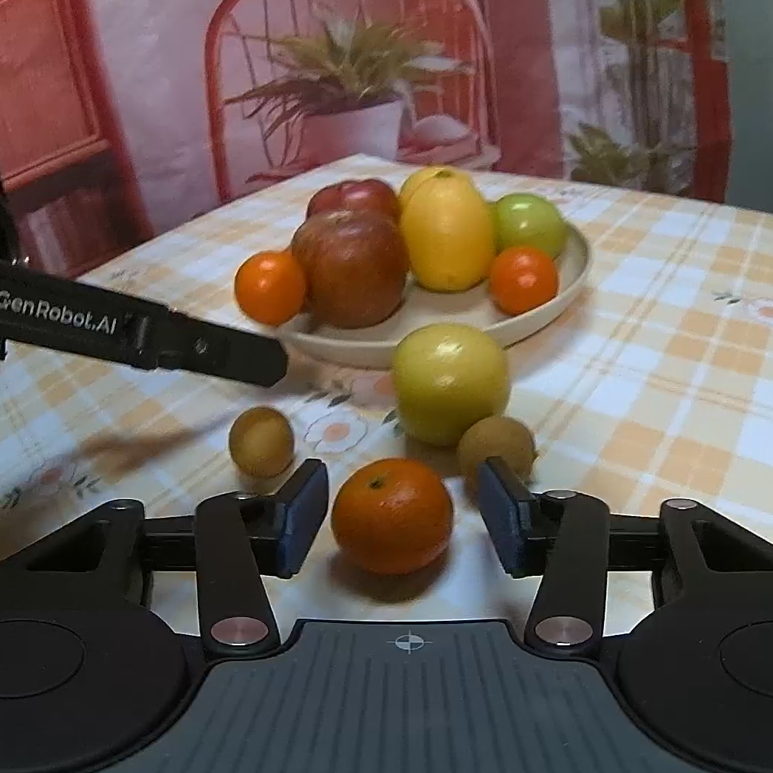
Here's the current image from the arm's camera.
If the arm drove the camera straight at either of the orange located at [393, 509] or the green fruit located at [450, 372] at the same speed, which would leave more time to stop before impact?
The green fruit.

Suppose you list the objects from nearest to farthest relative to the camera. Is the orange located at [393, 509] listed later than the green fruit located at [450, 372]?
No.

